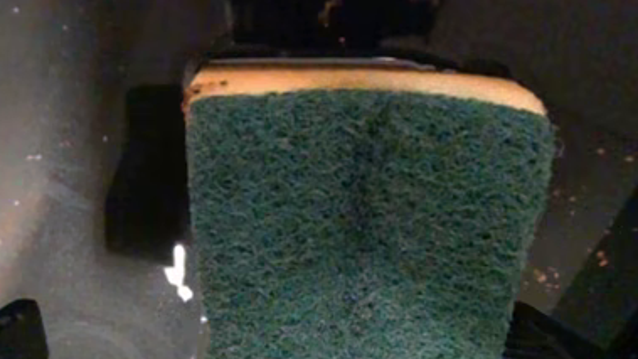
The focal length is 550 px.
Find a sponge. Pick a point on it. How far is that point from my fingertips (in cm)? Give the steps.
Where the fingertips would meet: at (263, 332), depth ≈ 9.5 cm
Sponge: at (367, 189), depth ≈ 7.7 cm
Forward = object depth − fingertip depth = 7.7 − 9.5 = -1.8 cm
Right of the fingertips ≈ 1.5 cm
Down from the fingertips ≈ -2.7 cm
Straight-line distance = √(forward² + right² + down²) = √((-1.8)² + 1.5² + (-2.7)²) = 3.6 cm
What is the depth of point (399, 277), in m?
0.081
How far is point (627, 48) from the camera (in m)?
0.101
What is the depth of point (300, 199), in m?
0.078
